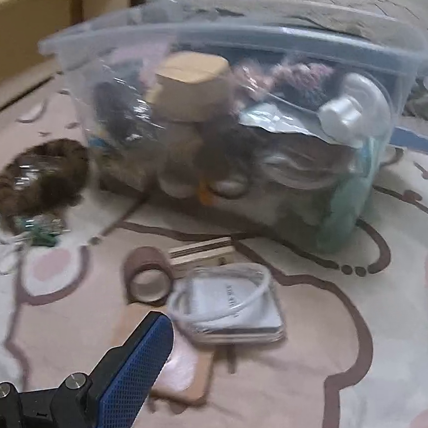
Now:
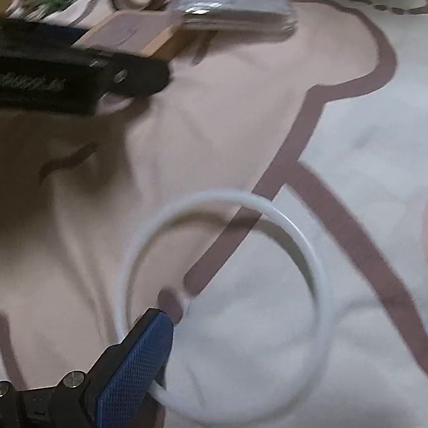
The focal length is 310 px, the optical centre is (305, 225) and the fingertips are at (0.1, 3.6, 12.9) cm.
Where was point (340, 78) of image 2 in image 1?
[340, 367]
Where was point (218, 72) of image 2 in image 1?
[255, 379]
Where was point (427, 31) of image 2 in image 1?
[386, 292]
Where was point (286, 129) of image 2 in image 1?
[320, 418]
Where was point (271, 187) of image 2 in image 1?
out of view
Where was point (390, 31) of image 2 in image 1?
[360, 302]
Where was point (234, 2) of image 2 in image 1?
[245, 313]
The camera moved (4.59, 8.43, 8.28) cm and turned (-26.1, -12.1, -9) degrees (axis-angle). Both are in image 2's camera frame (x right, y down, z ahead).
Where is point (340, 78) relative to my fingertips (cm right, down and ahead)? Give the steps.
In image 1: (340, 367)
Lens distortion: too large to triangulate
Depth by eye ≈ 14.0 cm
Right of the camera ≈ 1.7 cm
Down from the camera ≈ -7.3 cm
Offset = (right, down, depth) − fingertips = (1.7, -7.3, 14.0) − (0.1, 3.6, 12.9) = (1.6, -10.9, 1.1) cm
Between the fingers? no
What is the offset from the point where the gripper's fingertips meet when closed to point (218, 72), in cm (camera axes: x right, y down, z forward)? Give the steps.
In image 1: (255, 379)
Lens distortion: too large to triangulate
Depth by eye ≈ 13.7 cm
Right of the camera ≈ -4.4 cm
Down from the camera ≈ -7.6 cm
Offset = (right, down, depth) − fingertips = (-4.4, -7.6, 13.7) − (0.1, 3.6, 12.9) = (-4.5, -11.2, 0.8) cm
Between the fingers? no
